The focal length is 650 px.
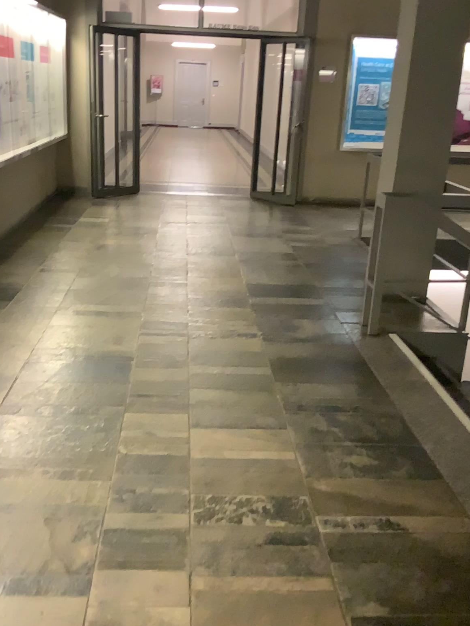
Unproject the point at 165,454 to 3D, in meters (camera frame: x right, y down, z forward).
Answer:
(-0.29, 0.60, 2.74)

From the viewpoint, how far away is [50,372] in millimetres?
3425

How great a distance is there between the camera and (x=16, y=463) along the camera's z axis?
2598 mm

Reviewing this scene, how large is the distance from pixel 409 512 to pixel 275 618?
0.77 meters

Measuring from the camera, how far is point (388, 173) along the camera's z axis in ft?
15.3

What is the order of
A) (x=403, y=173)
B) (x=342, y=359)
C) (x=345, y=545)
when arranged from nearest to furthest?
(x=345, y=545), (x=342, y=359), (x=403, y=173)

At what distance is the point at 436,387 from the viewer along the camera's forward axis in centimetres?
375

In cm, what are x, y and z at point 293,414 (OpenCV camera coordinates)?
(28, 49, 315)

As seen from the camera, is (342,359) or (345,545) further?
(342,359)

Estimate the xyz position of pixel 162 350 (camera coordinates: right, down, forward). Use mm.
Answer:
(-424, 221, 3786)

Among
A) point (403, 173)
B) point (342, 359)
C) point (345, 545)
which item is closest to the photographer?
point (345, 545)

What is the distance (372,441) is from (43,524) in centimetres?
147

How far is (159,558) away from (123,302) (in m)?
2.63

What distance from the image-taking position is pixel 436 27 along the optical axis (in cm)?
439

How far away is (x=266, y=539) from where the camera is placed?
2.27 metres

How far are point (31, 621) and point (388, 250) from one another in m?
3.59

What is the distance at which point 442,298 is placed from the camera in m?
4.84

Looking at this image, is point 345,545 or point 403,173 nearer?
point 345,545

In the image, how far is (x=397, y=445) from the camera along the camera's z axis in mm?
2945

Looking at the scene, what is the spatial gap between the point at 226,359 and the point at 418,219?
6.33ft

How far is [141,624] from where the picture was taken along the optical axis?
1875 millimetres

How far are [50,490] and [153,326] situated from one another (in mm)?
1814
